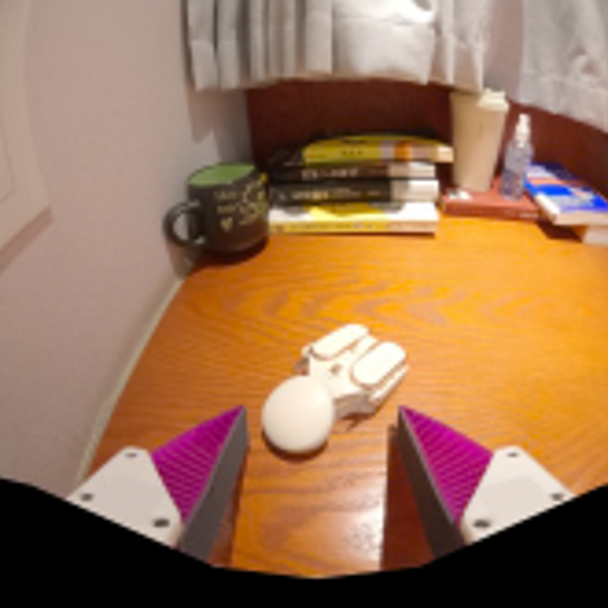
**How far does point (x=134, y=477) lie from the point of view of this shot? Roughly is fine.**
approx. 3in

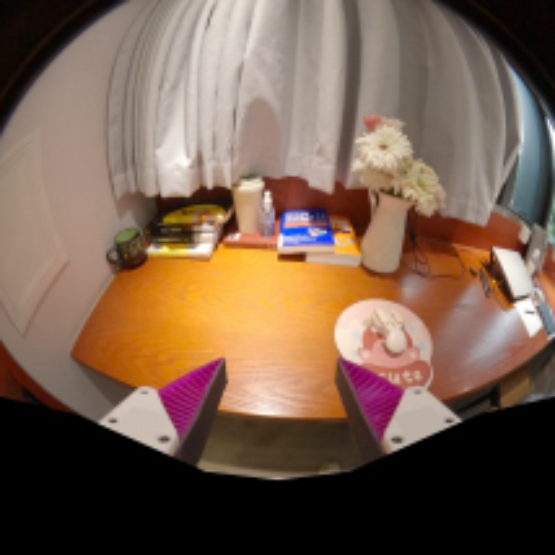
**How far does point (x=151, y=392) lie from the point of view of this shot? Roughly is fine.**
approx. 4in

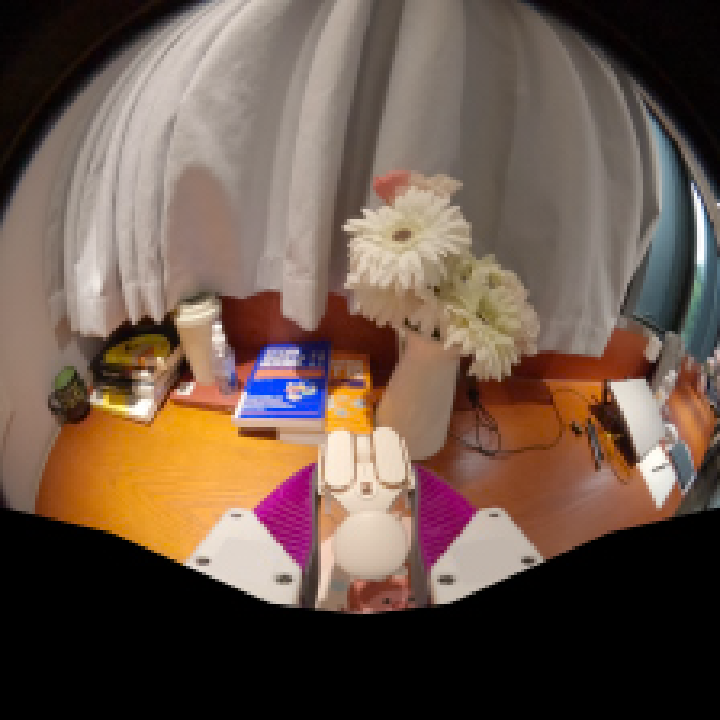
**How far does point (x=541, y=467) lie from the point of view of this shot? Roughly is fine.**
approx. 16in

